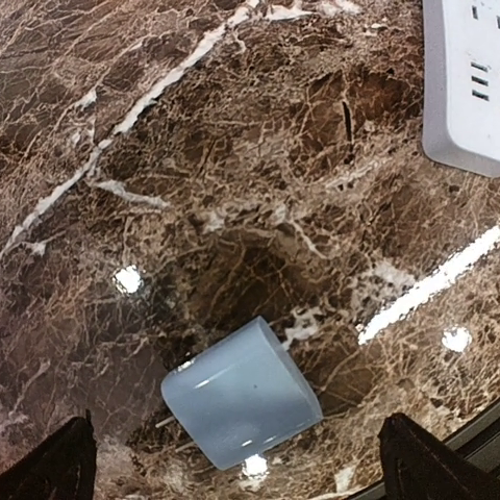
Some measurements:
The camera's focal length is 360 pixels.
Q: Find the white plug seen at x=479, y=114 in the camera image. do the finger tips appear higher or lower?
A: lower
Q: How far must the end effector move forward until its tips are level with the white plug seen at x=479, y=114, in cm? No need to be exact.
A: roughly 5 centimeters
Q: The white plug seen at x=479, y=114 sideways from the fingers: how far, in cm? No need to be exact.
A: right 9 centimeters
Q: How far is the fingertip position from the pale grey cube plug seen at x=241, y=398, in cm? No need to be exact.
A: roughly 2 centimeters
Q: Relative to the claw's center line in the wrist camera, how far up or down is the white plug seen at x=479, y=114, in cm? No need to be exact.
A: up 9 centimeters
